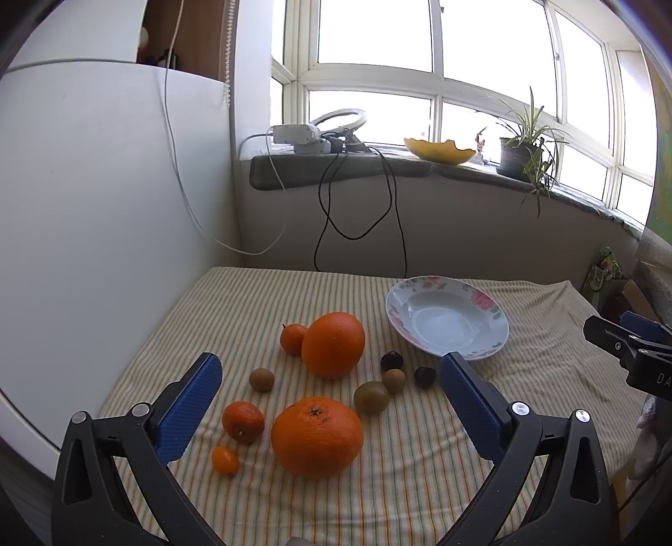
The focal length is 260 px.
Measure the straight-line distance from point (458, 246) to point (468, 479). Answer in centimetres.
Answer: 55.0 centimetres
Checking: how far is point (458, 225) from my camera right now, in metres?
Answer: 0.566 metres
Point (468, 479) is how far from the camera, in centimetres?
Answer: 14.9 centimetres
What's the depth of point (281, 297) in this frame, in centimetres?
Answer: 38.7 centimetres
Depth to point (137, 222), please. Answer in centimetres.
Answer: 27.1 centimetres
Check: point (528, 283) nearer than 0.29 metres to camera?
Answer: no
